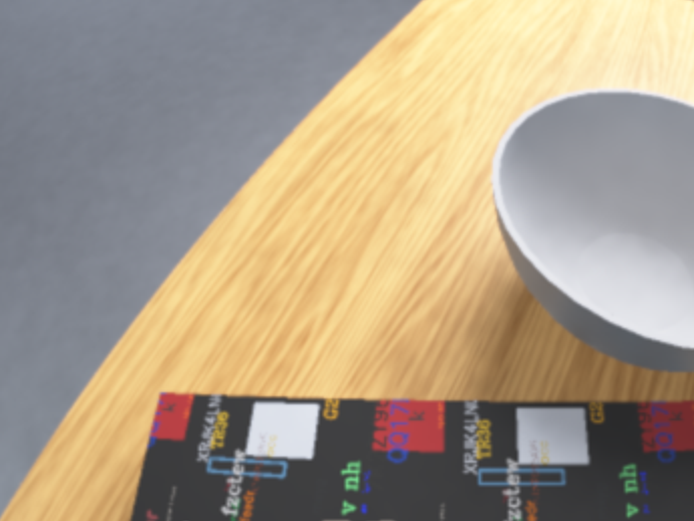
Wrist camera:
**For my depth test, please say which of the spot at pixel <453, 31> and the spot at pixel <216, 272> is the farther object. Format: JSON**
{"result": "spot at pixel <453, 31>"}

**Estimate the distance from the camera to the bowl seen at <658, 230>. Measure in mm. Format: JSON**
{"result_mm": 298}

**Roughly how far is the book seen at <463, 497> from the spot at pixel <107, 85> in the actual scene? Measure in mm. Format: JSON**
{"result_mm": 2191}

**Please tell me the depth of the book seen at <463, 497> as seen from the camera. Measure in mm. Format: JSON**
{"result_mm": 199}

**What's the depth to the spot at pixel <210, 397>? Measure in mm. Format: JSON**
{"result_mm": 243}

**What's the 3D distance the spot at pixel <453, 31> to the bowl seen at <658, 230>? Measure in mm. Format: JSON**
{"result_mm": 271}

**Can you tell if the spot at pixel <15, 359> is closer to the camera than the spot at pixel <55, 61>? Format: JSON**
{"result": true}

